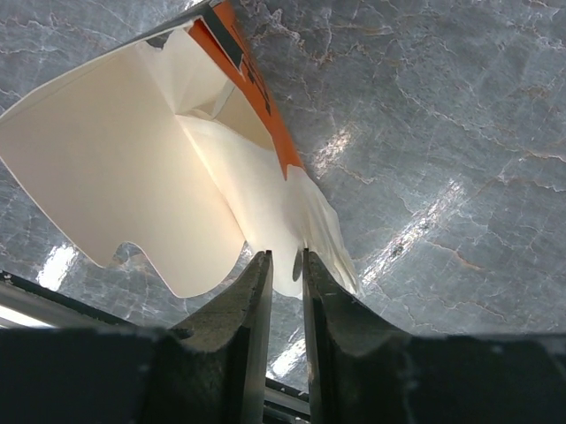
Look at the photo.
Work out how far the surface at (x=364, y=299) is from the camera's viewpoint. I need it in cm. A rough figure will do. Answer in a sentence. The depth of the surface at (x=364, y=299) is 29 cm.
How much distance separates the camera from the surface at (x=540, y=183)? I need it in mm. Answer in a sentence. The surface at (x=540, y=183) lies at roughly 256 mm from the camera.
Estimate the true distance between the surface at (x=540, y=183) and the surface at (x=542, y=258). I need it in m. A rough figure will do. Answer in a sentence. The estimated distance from the surface at (x=542, y=258) to the surface at (x=540, y=183) is 0.07 m.
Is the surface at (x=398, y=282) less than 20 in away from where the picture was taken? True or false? True.
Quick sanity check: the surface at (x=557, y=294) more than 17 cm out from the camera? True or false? True.
